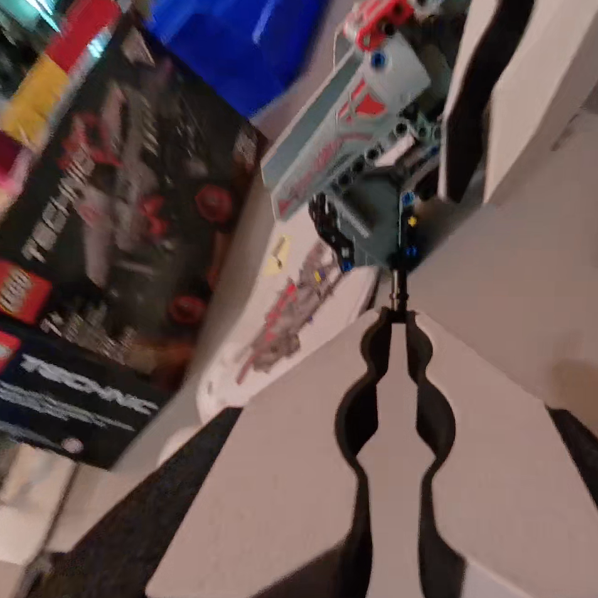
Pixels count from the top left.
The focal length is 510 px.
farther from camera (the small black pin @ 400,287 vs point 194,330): point 194,330
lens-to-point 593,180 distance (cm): 20.3
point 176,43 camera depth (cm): 53.0
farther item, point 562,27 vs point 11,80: point 11,80
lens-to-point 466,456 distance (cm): 7.9
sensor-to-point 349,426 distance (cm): 9.6
